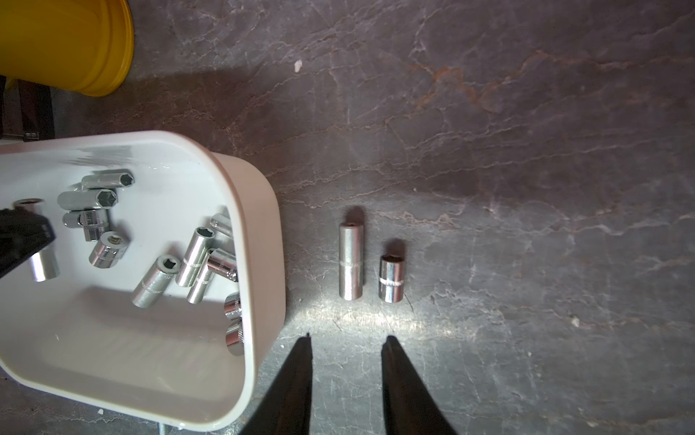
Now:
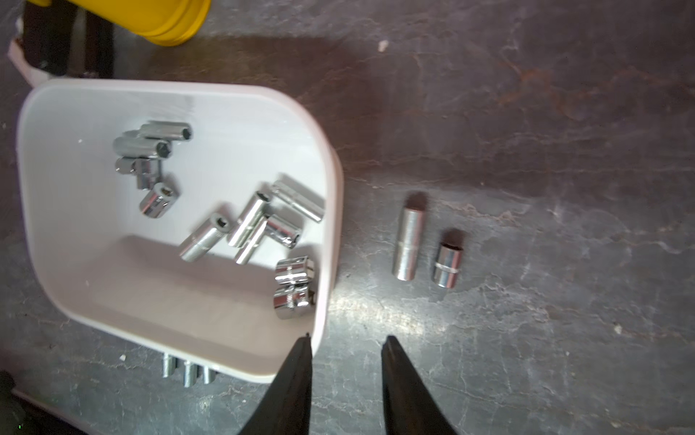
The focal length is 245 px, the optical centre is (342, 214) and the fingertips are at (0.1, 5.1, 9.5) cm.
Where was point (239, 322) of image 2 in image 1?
[194, 364]
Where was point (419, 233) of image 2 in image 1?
[359, 249]
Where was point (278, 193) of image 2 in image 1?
[217, 227]
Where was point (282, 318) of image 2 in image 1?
[236, 355]
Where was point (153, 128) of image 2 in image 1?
[93, 178]
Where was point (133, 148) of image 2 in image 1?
[77, 201]
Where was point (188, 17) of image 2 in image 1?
[110, 66]
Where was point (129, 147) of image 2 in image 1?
[73, 201]
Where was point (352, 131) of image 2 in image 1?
[282, 154]
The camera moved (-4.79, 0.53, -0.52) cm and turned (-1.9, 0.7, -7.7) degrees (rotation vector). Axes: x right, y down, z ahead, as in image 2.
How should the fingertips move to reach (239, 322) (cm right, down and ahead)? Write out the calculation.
Same point in image 1: (194, 364)
Lens distortion: small
With the camera's turn undone = (194, 364) rotated by (1.9, -0.7, 7.7) degrees = (175, 333)
Parallax in x = 175 - 239 = -64 px
Pixels from centre = 175 - 342 = -167 px
Depth = (focal length * move right - pixels from centre * move ahead) / parallax = (245 * (-4.79) - (-167) * (-0.52)) / (-64) = (-1173.55 - 86.84) / (-64) = -1260.39 / (-64) = 19.7 cm
Right of the camera: about -8.4 cm
Down from the camera: about 8.1 cm
Offset = (right, down, depth) - fingertips = (-8.4, 8.1, 19.7) - (0.1, 5.1, 9.5) = (-8.5, 3.0, 10.2) cm
Is that point where the fingertips would close? no
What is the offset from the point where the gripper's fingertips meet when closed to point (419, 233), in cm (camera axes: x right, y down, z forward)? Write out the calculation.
Same point in image 1: (359, 249)
Lens distortion: small
With the camera's turn undone = (359, 249) rotated by (1.9, -0.7, 7.7) degrees = (352, 242)
Parallax in x = 352 - 419 = -67 px
Pixels from centre = 352 - 342 = 10 px
Depth = (focal length * move right - pixels from centre * move ahead) / parallax = (245 * (-4.79) - 10 * (-0.52)) / (-67) = (-1173.55 - (-5.2)) / (-67) = -1168.35 / (-67) = 17.4 cm
Right of the camera = (x - centre x) * depth / focal length = (419 - 342) * 17.4 / 245 = 5.5 cm
Down from the camera = (y - centre y) * depth / focal length = (233 - 214) * 17.4 / 245 = 1.3 cm
Offset = (right, down, depth) - fingertips = (5.5, 1.3, 17.4) - (0.1, 5.1, 9.5) = (5.4, -3.8, 7.9) cm
Is that point where the fingertips would close? no
